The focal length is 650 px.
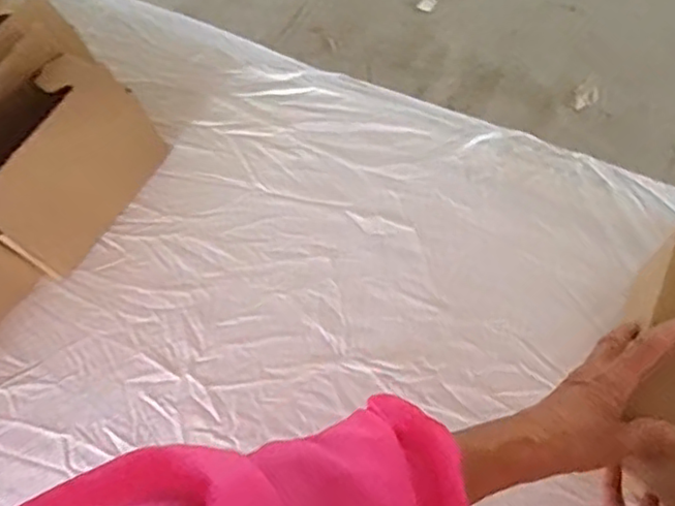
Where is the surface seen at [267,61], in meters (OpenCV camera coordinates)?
(-0.086, -0.236, 0.797)

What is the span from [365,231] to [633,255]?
10.03 inches

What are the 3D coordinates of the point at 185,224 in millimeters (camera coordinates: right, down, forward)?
(-161, -31, 699)

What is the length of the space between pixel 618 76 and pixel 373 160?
3.485 ft

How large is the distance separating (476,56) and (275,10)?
56.6cm

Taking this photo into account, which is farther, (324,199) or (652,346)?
(324,199)

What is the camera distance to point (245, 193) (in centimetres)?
70.5

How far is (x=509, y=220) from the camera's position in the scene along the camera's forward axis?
2.106 feet

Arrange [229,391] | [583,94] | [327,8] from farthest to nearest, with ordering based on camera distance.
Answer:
[327,8] → [583,94] → [229,391]

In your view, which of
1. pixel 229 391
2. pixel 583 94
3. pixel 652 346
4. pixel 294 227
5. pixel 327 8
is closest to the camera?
pixel 652 346

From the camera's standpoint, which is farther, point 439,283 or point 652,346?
point 439,283

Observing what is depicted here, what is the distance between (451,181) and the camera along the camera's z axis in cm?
66.6

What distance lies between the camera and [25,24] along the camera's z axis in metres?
0.630

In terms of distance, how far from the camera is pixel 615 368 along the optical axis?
0.425 meters

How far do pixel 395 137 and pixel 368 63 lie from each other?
102.5 centimetres

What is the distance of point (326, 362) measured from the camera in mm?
608

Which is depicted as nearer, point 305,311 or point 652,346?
point 652,346

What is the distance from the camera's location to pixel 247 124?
0.741 meters

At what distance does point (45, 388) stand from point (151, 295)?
13.0 centimetres

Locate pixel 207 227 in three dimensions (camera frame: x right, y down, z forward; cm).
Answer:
(-13.7, -2.7, 69.2)

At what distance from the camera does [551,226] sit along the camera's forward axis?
0.628 m

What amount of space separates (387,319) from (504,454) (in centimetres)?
25.1

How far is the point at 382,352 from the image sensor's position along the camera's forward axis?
60.4 cm
